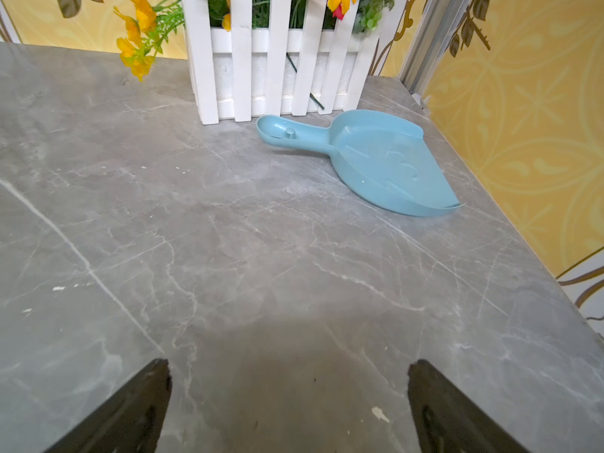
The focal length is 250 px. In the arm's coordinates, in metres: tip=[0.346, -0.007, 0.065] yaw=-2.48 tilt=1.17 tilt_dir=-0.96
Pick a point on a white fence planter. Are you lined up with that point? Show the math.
White fence planter: pixel (268, 78)
Spot straight below the gripper: (272, 401)
Error right in the image ≈ -0.019 m
Error up in the image ≈ 0.268 m
Image right, in the arm's axes = (cos(yaw), sin(yaw)) = (cos(-2.48), sin(-2.48)) = (-0.789, -0.614)
Image up, in the arm's axes = (-sin(yaw), cos(yaw)) = (0.614, -0.789)
Move = error right * image right + error up * image up = -0.019 * (-0.789, -0.614) + 0.268 * (0.614, -0.789) = (0.180, -0.200) m
New position = tip + move = (0.346, -0.007) + (0.180, -0.200) = (0.526, -0.207) m
Length of the move = sqrt(0.180^2 + (-0.200)^2) = 0.269 m
Lined up (within 0.02 m)? 0.269 >= 0.02, so no
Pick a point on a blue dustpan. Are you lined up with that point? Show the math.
Blue dustpan: pixel (382, 168)
Spot straight below the gripper: (272, 401)
Error right in the image ≈ 0.108 m
Error up in the image ≈ 0.199 m
Image right, in the arm's axes = (cos(yaw), sin(yaw)) = (cos(-2.48), sin(-2.48)) = (-0.789, -0.614)
Image up, in the arm's axes = (-sin(yaw), cos(yaw)) = (0.614, -0.789)
Move = error right * image right + error up * image up = 0.108 * (-0.789, -0.614) + 0.199 * (0.614, -0.789) = (0.037, -0.223) m
New position = tip + move = (0.346, -0.007) + (0.037, -0.223) = (0.383, -0.230) m
Length of the move = sqrt(0.037^2 + (-0.223)^2) = 0.226 m
Lined up (within 0.02 m)? 0.226 >= 0.02, so no
